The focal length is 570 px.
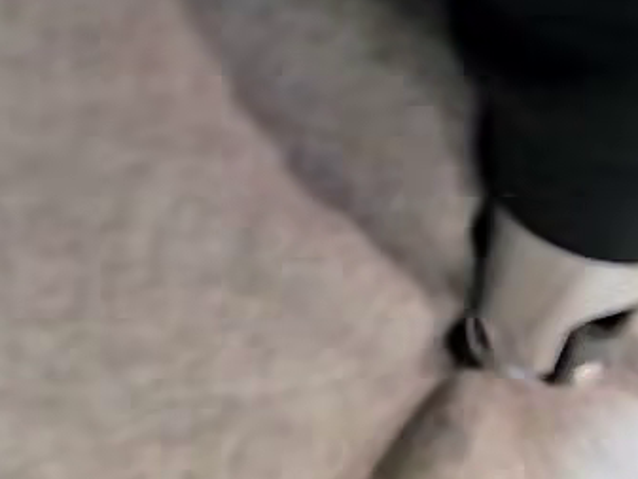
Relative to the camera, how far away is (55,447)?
0.286 feet

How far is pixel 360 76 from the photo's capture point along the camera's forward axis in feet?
0.252

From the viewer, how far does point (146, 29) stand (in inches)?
3.22

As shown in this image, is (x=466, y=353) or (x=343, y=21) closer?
(x=343, y=21)

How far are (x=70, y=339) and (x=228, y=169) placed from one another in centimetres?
3.1

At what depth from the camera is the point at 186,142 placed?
8.1cm

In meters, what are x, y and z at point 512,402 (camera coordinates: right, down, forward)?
(0.039, 0.032, 0.117)

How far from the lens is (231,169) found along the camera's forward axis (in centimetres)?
8.1

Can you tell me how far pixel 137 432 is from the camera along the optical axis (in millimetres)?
93

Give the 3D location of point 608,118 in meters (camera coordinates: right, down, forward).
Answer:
(0.037, -0.015, 0.069)

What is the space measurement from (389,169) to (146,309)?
1.61 inches

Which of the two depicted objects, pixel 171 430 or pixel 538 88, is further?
pixel 171 430

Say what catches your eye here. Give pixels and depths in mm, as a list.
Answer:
- grey cloth [78, 283]: 81 mm

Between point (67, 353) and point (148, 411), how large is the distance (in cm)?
1.7

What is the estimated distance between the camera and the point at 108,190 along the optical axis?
0.083 metres

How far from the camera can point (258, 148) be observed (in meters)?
0.080

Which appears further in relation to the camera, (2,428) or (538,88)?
(2,428)
